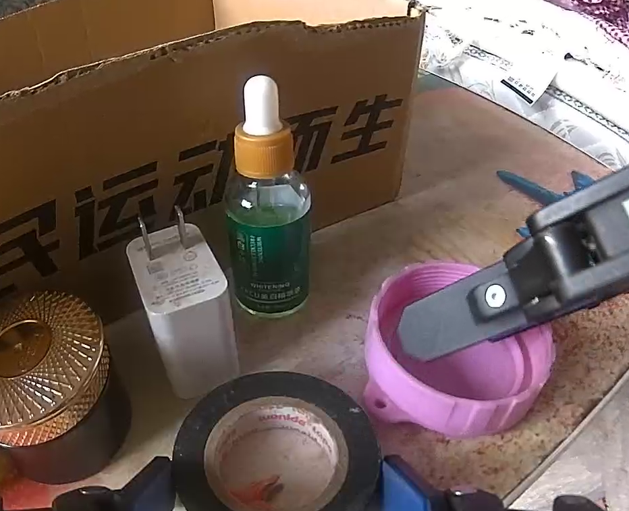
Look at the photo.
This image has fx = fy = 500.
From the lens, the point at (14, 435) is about 5.1 in away.
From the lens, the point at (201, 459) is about 5.5 in away.
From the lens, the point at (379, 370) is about 6.3 in away.
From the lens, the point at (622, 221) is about 3.5 in away.
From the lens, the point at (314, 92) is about 8.1 in away.
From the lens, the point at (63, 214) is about 6.6 in away.
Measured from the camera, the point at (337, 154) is 9.3 in away.
